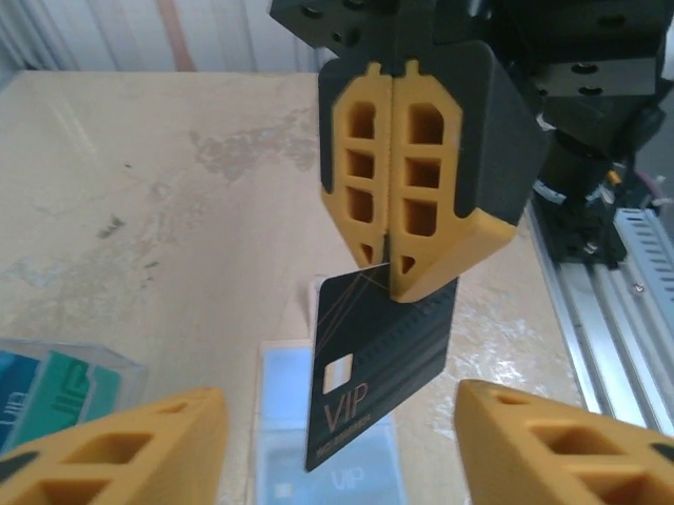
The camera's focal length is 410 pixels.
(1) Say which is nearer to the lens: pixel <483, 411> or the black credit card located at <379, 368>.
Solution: pixel <483, 411>
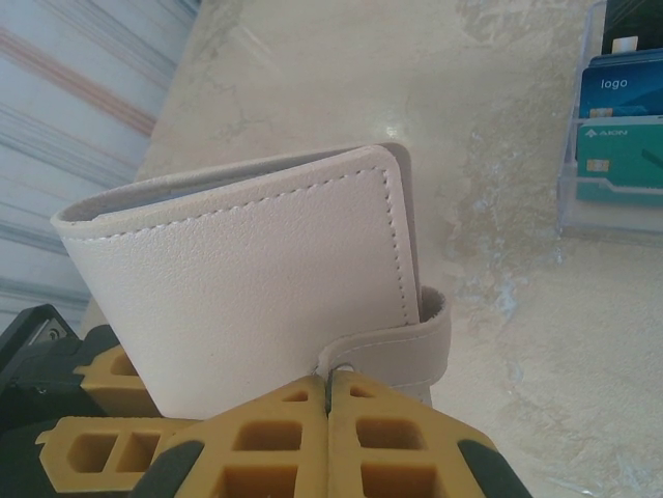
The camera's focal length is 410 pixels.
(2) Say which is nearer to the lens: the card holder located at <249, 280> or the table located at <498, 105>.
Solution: card holder
